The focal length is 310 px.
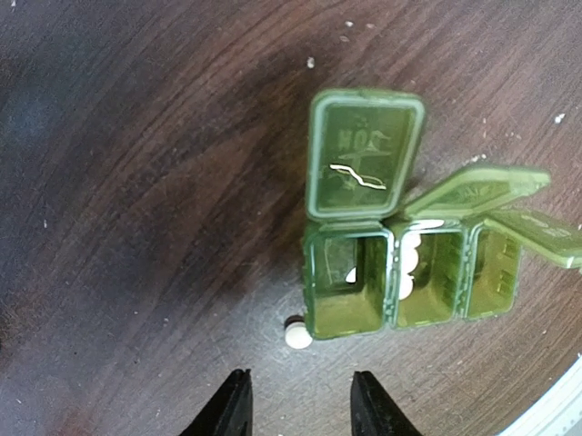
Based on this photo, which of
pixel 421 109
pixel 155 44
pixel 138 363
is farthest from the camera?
pixel 138 363

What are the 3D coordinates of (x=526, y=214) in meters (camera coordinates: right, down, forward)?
(0.078, -0.004, 0.085)

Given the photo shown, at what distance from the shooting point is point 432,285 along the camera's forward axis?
0.385ft

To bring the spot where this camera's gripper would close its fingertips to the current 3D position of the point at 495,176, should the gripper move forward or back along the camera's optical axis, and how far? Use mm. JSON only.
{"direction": "back", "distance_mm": 38}

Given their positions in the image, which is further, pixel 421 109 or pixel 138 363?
pixel 138 363

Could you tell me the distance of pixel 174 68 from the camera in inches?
3.71

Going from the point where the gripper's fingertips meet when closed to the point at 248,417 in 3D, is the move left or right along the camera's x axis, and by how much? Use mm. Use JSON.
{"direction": "left", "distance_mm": 18}

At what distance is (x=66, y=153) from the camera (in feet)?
0.322

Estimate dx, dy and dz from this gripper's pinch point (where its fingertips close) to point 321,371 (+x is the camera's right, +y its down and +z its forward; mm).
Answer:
(9, 14, 39)

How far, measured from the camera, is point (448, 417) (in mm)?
152

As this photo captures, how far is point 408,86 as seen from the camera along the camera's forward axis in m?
0.101

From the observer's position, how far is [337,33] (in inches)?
3.73

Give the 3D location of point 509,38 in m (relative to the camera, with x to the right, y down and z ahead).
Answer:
(0.094, -0.084, 0.096)

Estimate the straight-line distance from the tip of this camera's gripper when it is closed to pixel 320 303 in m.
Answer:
0.031

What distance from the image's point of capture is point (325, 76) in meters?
0.099

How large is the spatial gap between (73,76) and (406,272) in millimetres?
156

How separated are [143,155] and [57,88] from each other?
0.053 metres

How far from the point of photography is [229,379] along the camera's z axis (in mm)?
84

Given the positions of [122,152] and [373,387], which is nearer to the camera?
[373,387]

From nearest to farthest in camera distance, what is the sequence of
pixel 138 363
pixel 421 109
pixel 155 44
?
1. pixel 421 109
2. pixel 155 44
3. pixel 138 363

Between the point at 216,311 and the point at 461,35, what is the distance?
15.2 cm

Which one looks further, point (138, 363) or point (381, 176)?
point (138, 363)

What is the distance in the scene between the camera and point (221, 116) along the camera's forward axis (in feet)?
0.330

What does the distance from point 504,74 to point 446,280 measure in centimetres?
9.3

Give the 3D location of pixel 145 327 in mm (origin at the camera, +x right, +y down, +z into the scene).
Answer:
(-68, 45, 120)

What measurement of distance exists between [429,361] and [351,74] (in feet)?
0.450

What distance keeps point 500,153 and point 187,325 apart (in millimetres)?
154
